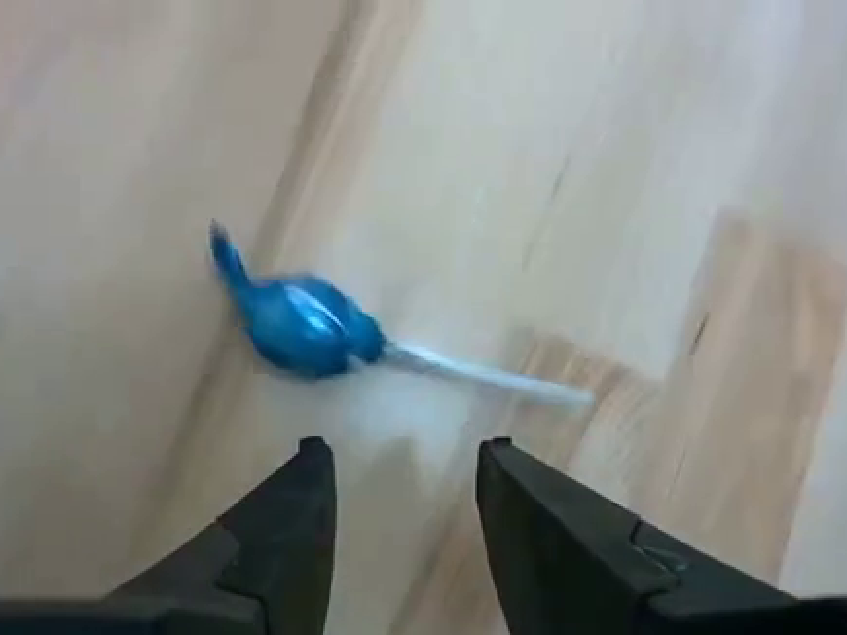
Does the extended centerline of the gripper come within 0.7 inches of the blue-wrapped lollipop at 302,322?

No.

Depth reading at the blue-wrapped lollipop at 302,322? Round it. Write numbers in words.

Five inches.

